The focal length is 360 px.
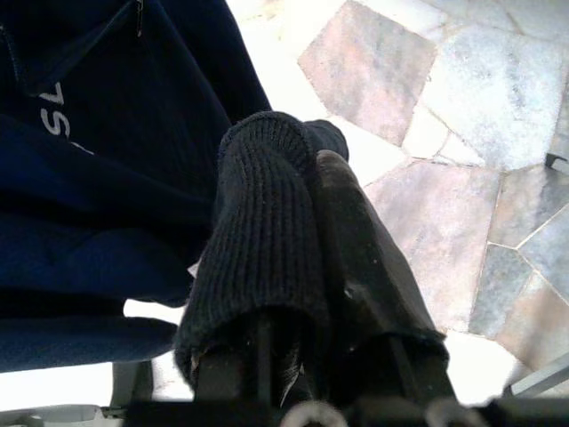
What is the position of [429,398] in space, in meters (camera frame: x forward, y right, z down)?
(0.070, 0.028, 0.037)

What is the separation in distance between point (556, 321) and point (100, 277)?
2.561 ft

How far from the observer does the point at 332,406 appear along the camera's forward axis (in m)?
0.068

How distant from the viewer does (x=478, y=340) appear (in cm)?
66.0

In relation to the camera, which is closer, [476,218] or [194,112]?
[194,112]

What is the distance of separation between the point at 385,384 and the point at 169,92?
232 millimetres

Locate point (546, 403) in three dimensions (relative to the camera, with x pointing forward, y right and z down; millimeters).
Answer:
(63, 45, 34)

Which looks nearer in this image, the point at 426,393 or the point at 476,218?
the point at 426,393

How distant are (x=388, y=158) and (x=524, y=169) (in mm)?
273

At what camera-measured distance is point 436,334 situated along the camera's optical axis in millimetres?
84

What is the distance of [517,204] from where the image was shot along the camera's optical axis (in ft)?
2.340

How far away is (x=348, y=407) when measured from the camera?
0.066 metres

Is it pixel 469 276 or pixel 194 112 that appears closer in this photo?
pixel 194 112

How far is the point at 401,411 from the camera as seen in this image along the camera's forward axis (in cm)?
6.3

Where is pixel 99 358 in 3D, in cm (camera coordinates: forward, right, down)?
(18.6, -9.6, 7.7)

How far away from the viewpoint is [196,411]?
0.060 m

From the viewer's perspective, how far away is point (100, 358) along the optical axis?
0.614ft

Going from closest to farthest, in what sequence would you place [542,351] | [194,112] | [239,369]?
[239,369] → [194,112] → [542,351]

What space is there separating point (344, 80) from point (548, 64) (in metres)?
0.439

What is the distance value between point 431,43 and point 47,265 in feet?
2.851

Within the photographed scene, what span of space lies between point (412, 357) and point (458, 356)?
0.688 metres

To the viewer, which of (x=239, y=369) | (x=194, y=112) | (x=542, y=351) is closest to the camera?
(x=239, y=369)

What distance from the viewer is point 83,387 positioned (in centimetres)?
67.0
